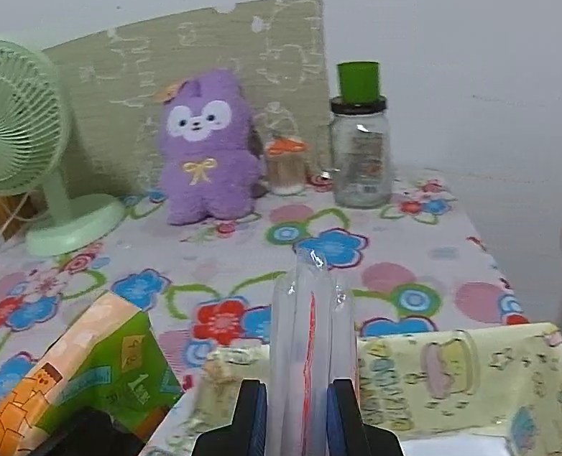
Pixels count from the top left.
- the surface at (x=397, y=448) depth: 8.5 cm
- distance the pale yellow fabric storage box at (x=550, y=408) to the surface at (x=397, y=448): 16.2 cm
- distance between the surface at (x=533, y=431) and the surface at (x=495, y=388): 3.6 cm
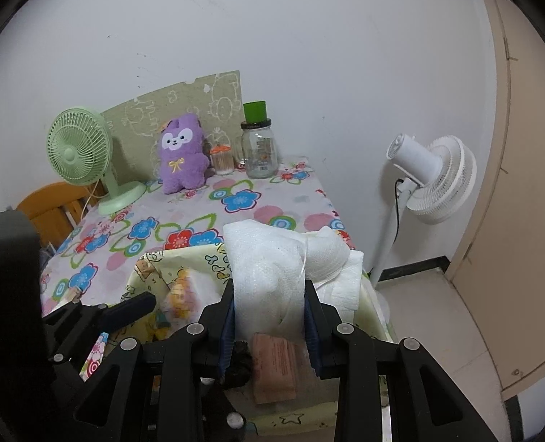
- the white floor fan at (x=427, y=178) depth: 51.0 cm
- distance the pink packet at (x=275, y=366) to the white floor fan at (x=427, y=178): 60.6 cm
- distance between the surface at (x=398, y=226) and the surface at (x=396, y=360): 68.4 cm
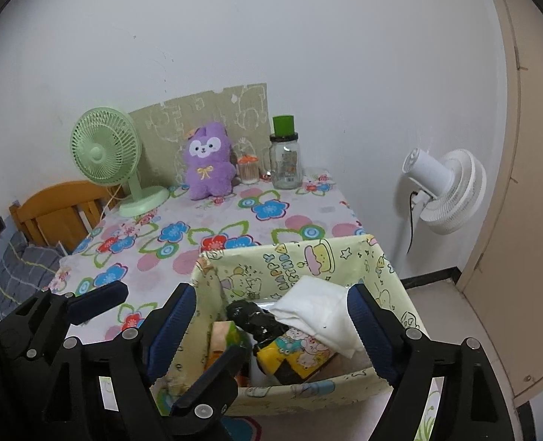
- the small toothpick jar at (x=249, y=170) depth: 62.6 cm
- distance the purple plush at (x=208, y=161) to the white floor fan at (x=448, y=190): 68.8 cm
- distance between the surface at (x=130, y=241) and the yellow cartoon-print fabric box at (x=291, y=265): 40.8 cm
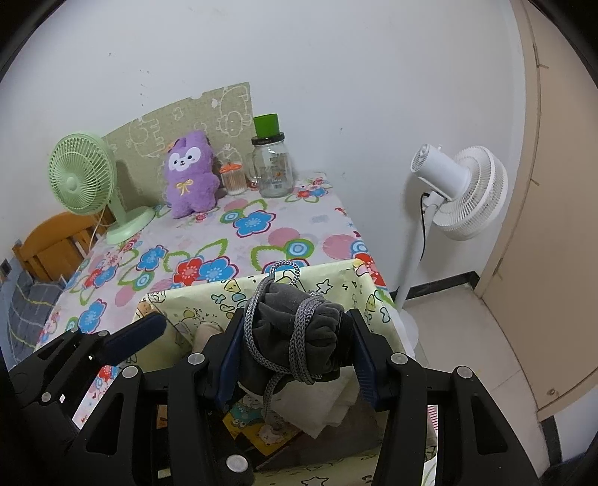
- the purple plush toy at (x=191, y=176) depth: 47.2 cm
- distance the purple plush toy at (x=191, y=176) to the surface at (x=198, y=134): 13.1 cm
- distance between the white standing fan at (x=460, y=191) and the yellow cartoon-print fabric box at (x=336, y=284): 52.2 cm
